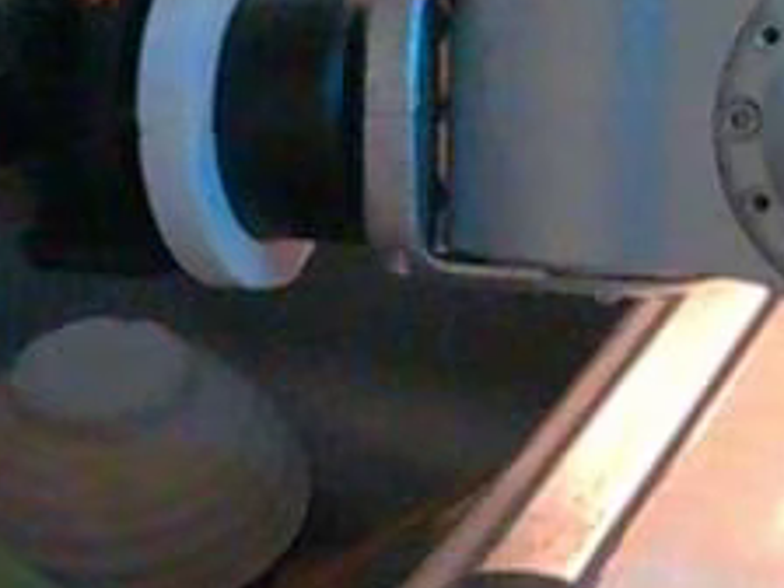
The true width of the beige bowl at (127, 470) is 13.5cm.
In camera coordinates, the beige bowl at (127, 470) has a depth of 53.3cm.
